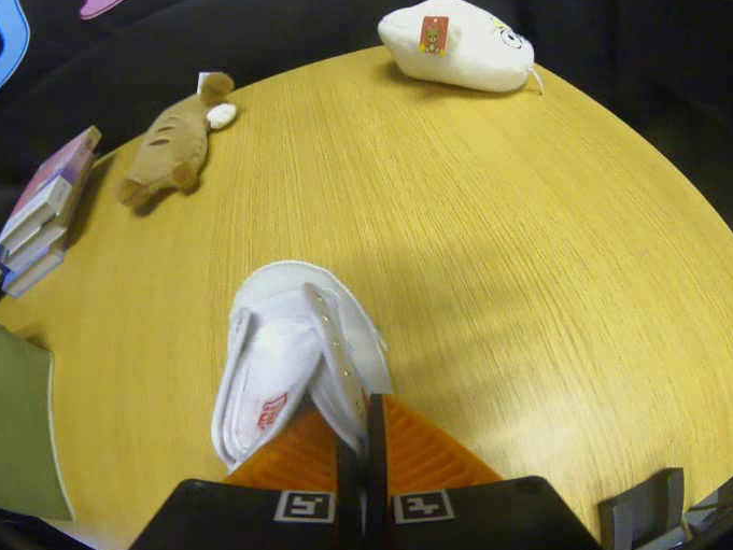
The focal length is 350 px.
Is the separation between the desk at (529, 237) and the camera under 14in? Answer yes or no.

Yes.

Estimate how far from the lens point (628, 241) is. Give it in inches. Leave out the unit.

8.6

Give an estimate of the distance between the desk at (529, 237) and point (628, 241). Give it in inches. Leave out the unit.

3.3

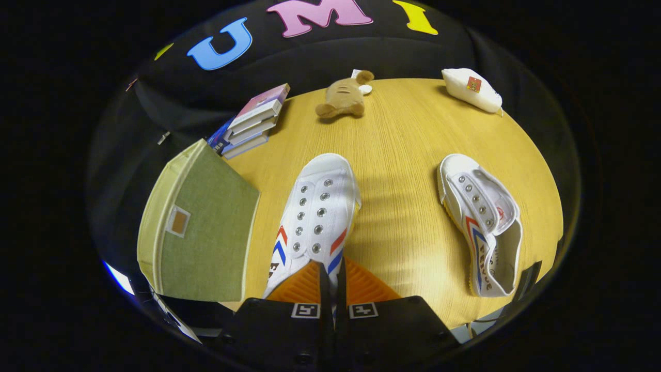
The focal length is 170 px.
Is the separation between point (232, 109) and the camera under 60in? Answer yes or no.

Yes.

Estimate how far from the lens the round wooden table at (403, 134) is. Give it in inches. Leave out the unit.

12.3

Give an estimate of the distance between point (355, 96) and the green fabric storage box at (206, 233). Give it in inches. Leave out the unit.

18.0

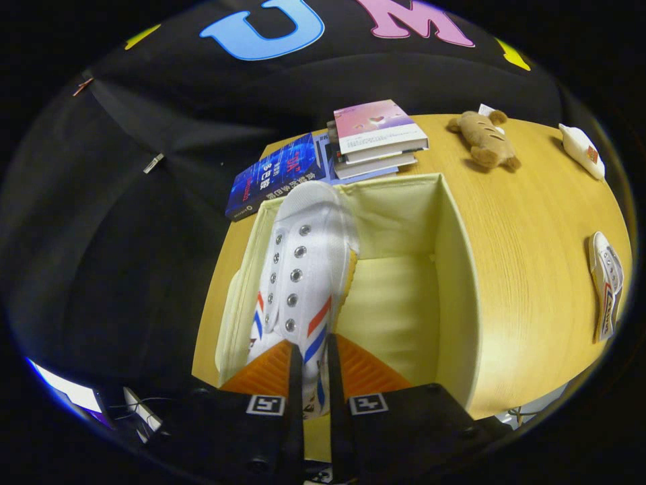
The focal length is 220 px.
Is the separation between the white canvas shoe at (302, 262) and the camera under 4in? Answer yes or no.

No.

Estimate how far from the lens point (320, 269) is. Give it in inches. Leave out the unit.

5.3

Give an estimate of the distance between point (480, 254) and the brown plush toy at (485, 139). Give it in inches. Leave out the unit.

11.3

